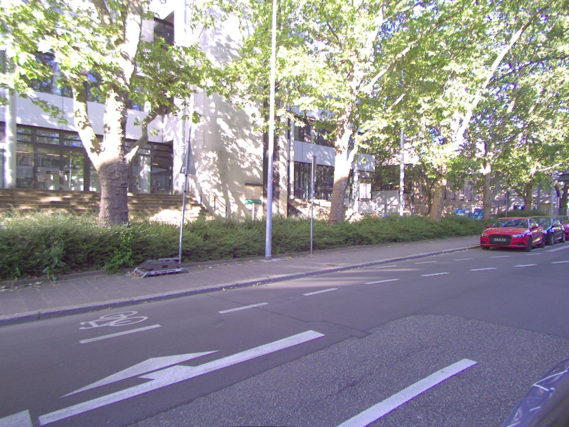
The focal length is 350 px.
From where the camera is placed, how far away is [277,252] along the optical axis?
36.5 ft

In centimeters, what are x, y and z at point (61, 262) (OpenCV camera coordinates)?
(-446, 94, 680)

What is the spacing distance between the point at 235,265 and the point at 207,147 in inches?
431

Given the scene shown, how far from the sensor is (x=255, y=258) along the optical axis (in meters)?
10.4

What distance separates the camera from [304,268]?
9364 millimetres

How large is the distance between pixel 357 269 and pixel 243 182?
1148 cm

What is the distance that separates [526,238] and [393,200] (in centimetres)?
3170

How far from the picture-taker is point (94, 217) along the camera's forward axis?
8.84m

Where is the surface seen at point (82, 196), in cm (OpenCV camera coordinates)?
(-869, -70, 1463)

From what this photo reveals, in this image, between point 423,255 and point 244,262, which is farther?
point 423,255

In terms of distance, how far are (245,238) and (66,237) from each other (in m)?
4.81

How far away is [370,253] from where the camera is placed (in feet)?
41.4

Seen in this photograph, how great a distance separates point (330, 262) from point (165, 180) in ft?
55.5

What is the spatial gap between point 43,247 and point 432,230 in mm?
17227

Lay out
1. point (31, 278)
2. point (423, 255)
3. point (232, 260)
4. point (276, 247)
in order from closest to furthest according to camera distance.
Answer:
point (31, 278), point (232, 260), point (276, 247), point (423, 255)

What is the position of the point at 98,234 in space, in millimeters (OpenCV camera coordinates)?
(-4063, 447, 7473)

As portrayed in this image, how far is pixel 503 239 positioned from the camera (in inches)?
609

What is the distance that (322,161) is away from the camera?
32.1m

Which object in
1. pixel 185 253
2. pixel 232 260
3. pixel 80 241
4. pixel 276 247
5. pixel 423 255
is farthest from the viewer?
pixel 423 255

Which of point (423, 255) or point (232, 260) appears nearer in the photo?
point (232, 260)

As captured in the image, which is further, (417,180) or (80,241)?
(417,180)

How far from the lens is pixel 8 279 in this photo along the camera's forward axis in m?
6.35

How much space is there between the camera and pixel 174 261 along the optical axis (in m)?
8.00
